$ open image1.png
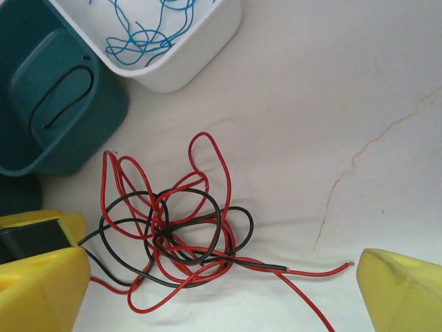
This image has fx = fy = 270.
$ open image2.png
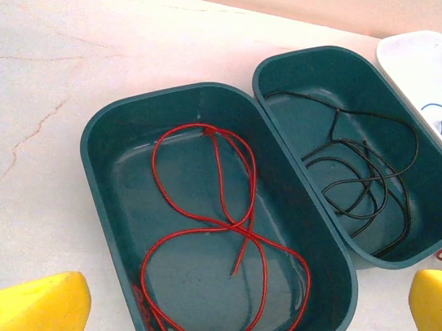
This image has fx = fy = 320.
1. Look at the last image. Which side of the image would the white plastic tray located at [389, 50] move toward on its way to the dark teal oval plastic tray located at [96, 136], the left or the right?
Left.
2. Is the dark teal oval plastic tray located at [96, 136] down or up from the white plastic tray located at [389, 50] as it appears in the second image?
Down.
